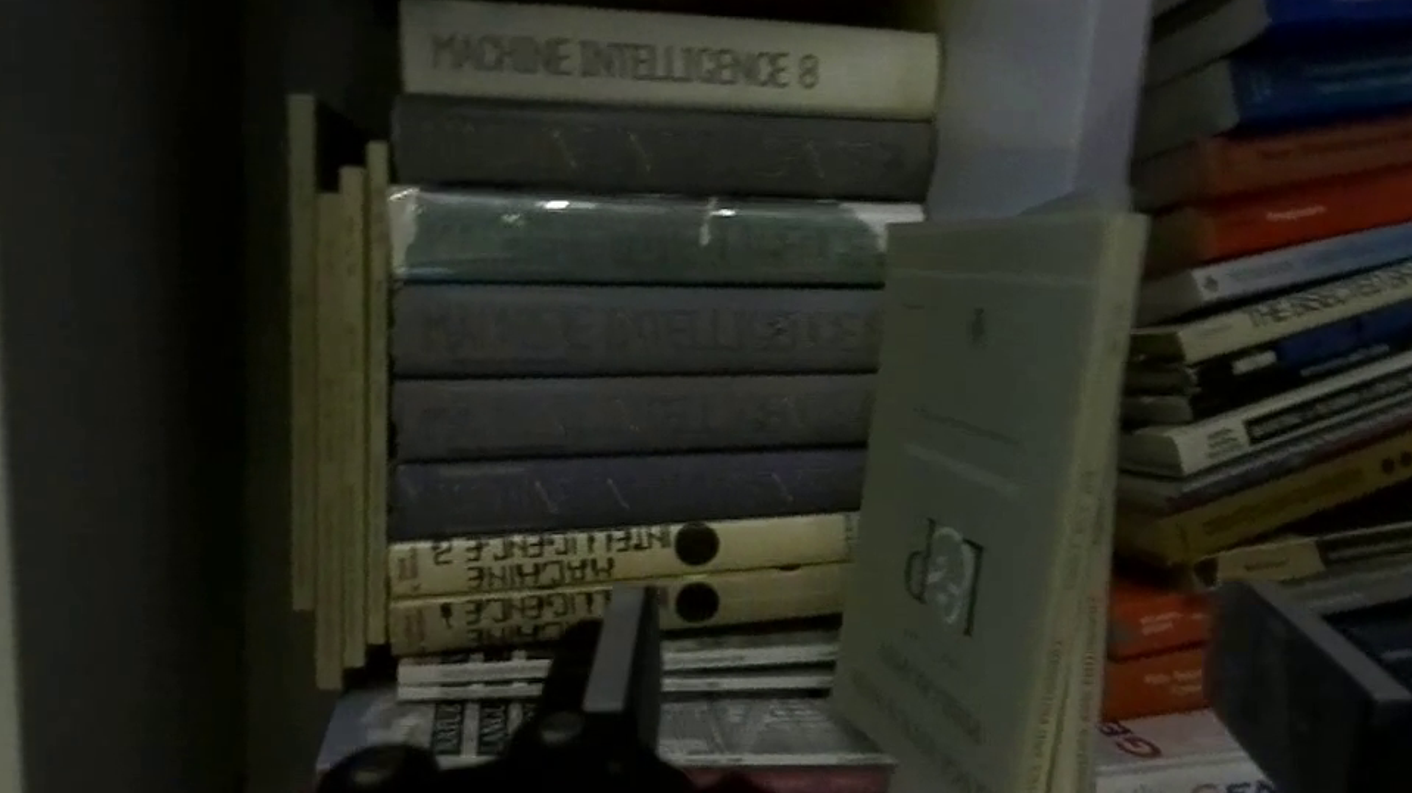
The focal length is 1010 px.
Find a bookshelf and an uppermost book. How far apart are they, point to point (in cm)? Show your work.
Bookshelf: at (83, 96), depth: about 36.4 cm
Uppermost book: at (482, 47), depth: about 45.0 cm
Offset in the image plane: about 13.4 cm
Depth offset = 45.0 - 36.4 = 8.6 cm
Distance = sqrt(offset in the image plane^2 + depth offset^2) = sqrt(13.4^2 + 8.6^2) = 15.9 cm
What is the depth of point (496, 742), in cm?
47.2
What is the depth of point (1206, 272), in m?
0.554
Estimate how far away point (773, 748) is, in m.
0.498
